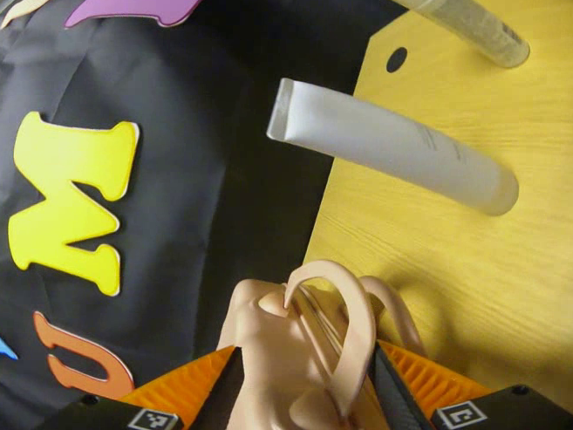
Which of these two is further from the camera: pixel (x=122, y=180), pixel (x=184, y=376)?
pixel (x=122, y=180)

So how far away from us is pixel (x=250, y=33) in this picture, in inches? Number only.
15.1

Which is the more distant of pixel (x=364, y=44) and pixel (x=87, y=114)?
pixel (x=364, y=44)

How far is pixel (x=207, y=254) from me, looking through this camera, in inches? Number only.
17.2

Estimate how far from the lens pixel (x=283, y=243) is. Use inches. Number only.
18.1

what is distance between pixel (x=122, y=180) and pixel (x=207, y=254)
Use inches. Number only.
7.9

